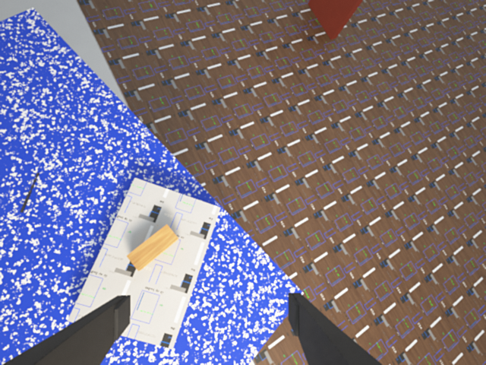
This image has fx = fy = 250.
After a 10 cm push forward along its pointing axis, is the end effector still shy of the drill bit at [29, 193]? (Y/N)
Y.

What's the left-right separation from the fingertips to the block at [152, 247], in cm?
9.3 cm left.

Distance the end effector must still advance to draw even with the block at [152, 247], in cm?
18.5 cm.

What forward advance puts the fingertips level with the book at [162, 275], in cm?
20.0 cm.

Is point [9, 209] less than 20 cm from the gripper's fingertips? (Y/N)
N.

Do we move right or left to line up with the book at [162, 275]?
Left.

